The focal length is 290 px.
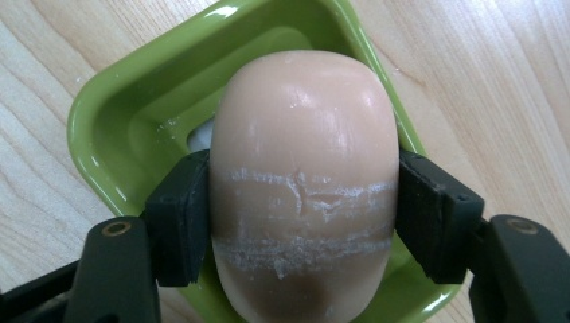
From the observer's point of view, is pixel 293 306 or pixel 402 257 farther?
pixel 402 257

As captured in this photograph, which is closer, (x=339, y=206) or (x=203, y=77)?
(x=339, y=206)

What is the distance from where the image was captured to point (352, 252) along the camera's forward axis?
0.257ft

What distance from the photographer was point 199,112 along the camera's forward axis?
0.372 feet

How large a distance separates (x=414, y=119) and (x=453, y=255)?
0.08m

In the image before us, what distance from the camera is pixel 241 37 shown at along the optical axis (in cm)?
9.6

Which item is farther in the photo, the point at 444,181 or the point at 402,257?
the point at 402,257

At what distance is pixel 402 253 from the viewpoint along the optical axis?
0.395 ft

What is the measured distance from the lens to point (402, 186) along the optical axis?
8.7 cm

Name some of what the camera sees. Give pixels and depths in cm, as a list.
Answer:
- glossy lime-green plastic dish [114, 127]: 9.0 cm
- pale peach oval soap bar [303, 182]: 7.3 cm

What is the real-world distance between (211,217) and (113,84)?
1.82 inches

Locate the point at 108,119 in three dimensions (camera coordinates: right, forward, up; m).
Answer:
(-0.052, 0.085, 0.012)

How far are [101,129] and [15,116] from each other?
2.01 inches

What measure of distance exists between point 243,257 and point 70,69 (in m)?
0.10

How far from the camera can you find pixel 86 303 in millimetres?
48

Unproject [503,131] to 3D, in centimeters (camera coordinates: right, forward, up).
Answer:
(11.0, 14.6, 1.5)

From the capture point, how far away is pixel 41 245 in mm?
113

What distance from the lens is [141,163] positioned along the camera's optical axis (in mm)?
100
